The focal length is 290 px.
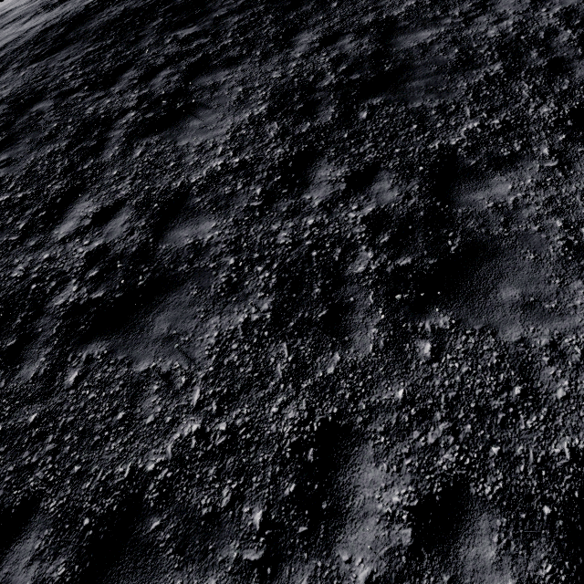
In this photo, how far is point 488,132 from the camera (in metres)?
4.47

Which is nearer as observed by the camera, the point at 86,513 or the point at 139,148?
the point at 86,513

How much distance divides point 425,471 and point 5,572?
4.06m

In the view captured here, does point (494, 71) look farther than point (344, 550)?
Yes

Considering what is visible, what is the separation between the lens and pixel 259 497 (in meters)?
2.75

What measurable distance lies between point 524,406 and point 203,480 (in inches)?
125

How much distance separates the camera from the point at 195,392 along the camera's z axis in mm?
3273

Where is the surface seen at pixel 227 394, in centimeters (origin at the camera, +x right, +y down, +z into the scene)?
(-71, 113, 322)

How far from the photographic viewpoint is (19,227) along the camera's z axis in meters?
5.00

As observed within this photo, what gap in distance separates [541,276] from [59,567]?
575 centimetres

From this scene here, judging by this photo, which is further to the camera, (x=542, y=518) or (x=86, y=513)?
(x=86, y=513)

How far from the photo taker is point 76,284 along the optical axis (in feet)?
13.9

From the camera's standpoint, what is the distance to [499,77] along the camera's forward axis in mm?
4988

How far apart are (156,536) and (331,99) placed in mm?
6644

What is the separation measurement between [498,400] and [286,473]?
218 centimetres

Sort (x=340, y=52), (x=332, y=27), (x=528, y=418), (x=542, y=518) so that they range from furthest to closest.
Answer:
(x=332, y=27) > (x=340, y=52) > (x=528, y=418) > (x=542, y=518)

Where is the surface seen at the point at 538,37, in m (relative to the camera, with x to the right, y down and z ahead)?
(4.42, -4.56, 5.23)

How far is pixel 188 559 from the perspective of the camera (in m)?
2.61

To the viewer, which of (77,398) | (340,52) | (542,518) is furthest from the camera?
(340,52)

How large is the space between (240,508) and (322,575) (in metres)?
0.86

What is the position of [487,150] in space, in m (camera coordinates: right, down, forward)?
(2.89, -2.10, 4.32)

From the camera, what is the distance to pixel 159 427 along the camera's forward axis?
3.16 m

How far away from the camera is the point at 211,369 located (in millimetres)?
3373
